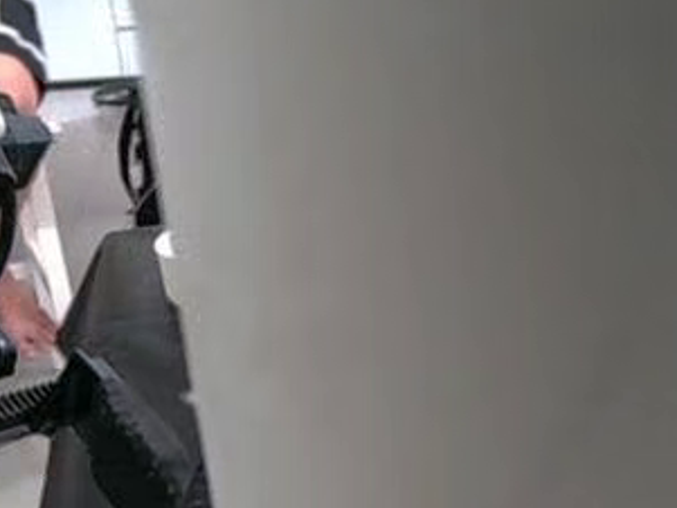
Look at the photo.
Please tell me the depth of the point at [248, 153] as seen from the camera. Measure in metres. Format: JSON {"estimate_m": 0.048}
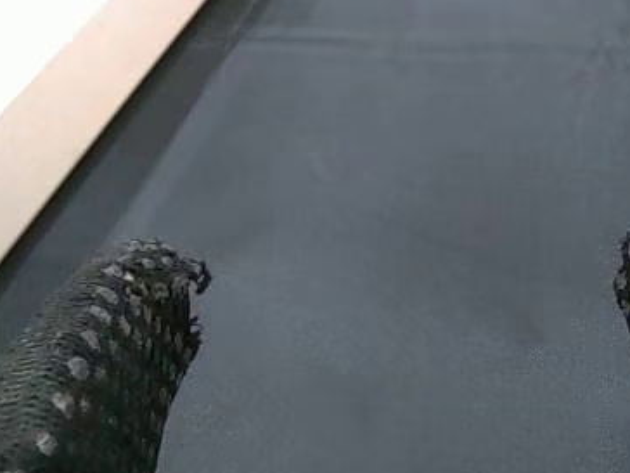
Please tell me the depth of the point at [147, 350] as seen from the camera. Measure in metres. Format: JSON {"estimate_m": 0.083}
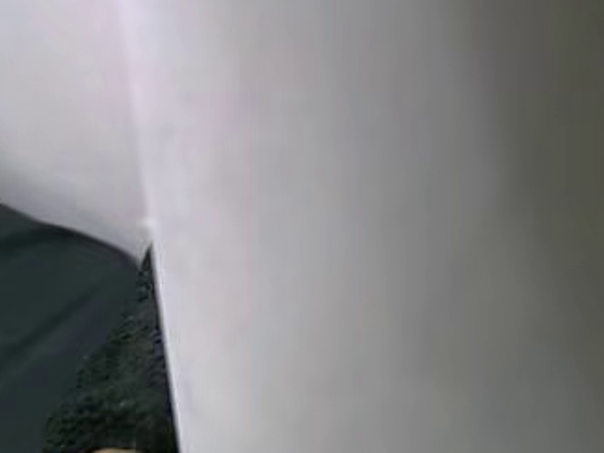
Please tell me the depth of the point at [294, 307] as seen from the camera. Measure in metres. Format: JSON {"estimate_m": 0.055}
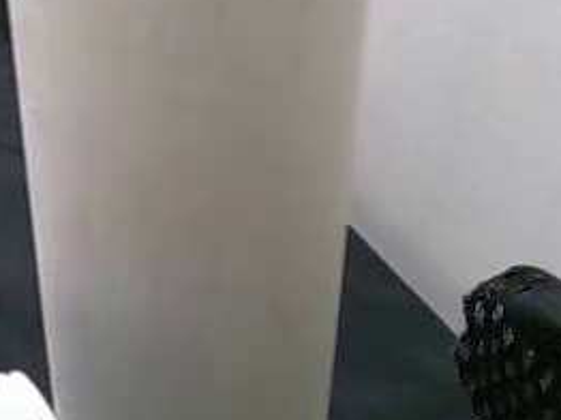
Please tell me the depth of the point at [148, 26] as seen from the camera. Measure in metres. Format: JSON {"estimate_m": 0.070}
